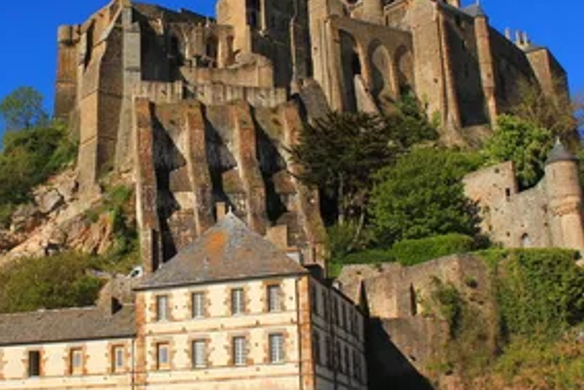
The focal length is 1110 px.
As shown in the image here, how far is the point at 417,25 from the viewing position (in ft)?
252

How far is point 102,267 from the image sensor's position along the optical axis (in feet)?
172

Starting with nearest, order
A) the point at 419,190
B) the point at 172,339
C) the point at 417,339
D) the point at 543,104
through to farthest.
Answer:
the point at 172,339, the point at 417,339, the point at 419,190, the point at 543,104

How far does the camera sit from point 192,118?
195 feet

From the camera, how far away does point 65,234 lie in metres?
57.1

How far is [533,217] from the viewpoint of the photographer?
156 ft

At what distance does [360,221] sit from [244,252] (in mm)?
18995

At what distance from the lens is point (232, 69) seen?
6919 cm

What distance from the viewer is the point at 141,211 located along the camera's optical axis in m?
54.6

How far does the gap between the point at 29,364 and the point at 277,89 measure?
30848 millimetres

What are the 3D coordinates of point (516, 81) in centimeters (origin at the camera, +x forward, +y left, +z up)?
(7984, -1572, 802)

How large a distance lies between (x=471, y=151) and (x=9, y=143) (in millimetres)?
28311

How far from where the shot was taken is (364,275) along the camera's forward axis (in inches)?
1822

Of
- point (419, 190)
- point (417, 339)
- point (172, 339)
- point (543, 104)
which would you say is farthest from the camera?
point (543, 104)

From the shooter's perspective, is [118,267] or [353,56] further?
[353,56]

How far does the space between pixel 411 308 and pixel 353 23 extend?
34.0 metres

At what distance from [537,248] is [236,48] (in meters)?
34.5

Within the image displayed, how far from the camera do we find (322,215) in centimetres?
5775

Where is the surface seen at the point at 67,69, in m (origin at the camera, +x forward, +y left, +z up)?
(73.48, 15.10, 8.45)

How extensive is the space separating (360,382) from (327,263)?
10383mm

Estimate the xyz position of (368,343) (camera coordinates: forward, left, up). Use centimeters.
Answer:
(4284, -284, -560)

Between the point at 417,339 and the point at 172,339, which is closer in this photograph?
the point at 172,339
